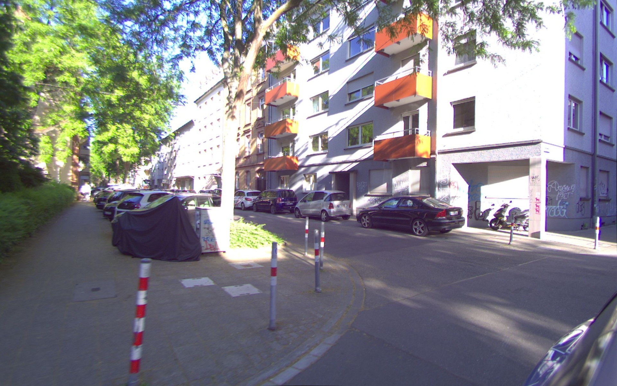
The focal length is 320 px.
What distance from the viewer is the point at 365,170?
1895 centimetres

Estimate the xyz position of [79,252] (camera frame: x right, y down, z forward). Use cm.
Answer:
(-495, 135, 702)

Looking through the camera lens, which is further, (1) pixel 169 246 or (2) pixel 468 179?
(2) pixel 468 179

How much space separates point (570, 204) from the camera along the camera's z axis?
13.4 meters

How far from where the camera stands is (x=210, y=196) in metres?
12.7

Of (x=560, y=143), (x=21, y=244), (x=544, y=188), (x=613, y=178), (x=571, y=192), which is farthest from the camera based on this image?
(x=613, y=178)

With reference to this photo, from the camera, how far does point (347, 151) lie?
2025cm

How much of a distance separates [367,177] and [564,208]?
9.13 m

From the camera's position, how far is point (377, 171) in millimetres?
18307

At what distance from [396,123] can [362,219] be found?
5.97 metres

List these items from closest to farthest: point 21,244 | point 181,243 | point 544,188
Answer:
point 181,243, point 21,244, point 544,188

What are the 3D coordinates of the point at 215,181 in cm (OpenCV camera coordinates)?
(-1174, -101, 4221)

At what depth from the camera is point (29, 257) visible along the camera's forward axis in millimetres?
6457

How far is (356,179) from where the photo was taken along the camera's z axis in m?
19.5

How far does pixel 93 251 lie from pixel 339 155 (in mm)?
15722

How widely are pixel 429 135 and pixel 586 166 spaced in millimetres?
6874

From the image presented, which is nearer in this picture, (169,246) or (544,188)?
(169,246)

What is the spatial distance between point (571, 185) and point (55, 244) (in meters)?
18.4

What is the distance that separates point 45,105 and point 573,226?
5092 cm

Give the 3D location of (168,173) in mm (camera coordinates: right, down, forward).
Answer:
(-28212, -3180, 66387)

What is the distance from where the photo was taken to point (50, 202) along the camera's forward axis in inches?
492

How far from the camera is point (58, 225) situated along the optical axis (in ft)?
38.9

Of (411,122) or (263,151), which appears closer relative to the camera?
(411,122)
